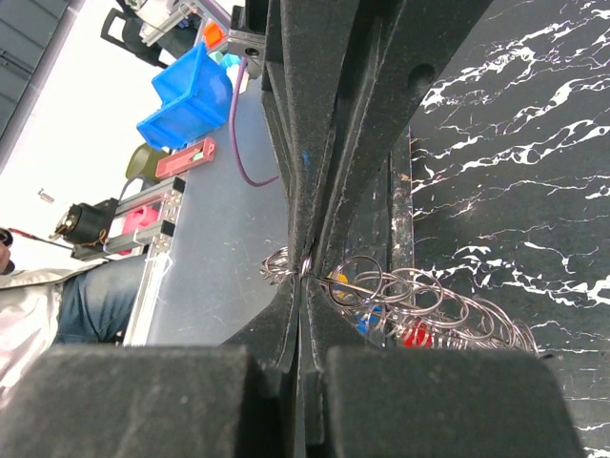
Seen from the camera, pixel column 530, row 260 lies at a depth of 36.3cm.
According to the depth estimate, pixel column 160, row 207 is 86.9cm from the camera.
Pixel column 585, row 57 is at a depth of 40.3cm.
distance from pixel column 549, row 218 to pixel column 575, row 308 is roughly 9.0cm
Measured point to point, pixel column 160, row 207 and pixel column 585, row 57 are 80.5cm apart.
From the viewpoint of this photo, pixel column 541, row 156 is 39.2cm away.
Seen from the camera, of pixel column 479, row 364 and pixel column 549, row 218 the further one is pixel column 549, row 218.
